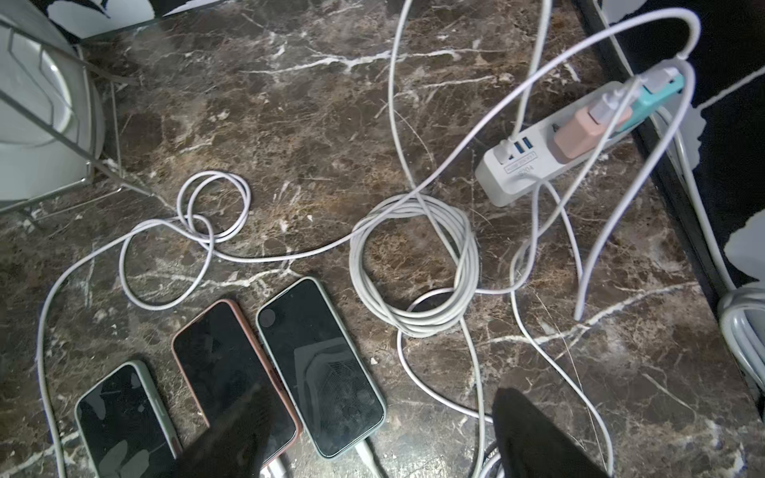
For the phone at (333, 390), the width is 2.9 inches.
